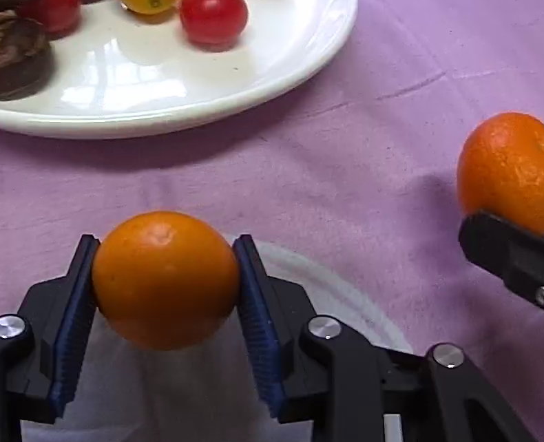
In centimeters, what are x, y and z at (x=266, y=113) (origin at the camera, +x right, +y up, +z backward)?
(-0.2, 4.7, -18.3)

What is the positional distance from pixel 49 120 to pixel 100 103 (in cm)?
4.8

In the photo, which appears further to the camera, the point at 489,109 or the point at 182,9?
the point at 489,109

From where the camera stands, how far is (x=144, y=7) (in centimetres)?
17.3

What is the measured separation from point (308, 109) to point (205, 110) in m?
0.073

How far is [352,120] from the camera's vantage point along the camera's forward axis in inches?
7.59

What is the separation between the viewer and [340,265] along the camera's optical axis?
0.159 meters

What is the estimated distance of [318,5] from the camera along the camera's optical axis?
0.203m

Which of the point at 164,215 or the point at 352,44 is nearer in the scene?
the point at 164,215

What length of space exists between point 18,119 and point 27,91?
0.049 m

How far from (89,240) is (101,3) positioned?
147 mm

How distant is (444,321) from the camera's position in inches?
6.23

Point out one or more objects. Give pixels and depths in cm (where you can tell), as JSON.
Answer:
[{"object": "small white plate", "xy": [349, 297], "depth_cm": 15.5}, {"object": "large white plate", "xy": [316, 34]}]

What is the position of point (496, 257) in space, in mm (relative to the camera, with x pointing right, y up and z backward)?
(73, -14, -123)

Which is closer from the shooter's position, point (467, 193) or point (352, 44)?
point (467, 193)

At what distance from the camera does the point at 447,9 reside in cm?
25.9

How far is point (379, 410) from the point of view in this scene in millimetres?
67

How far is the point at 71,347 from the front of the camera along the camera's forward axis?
0.078 m
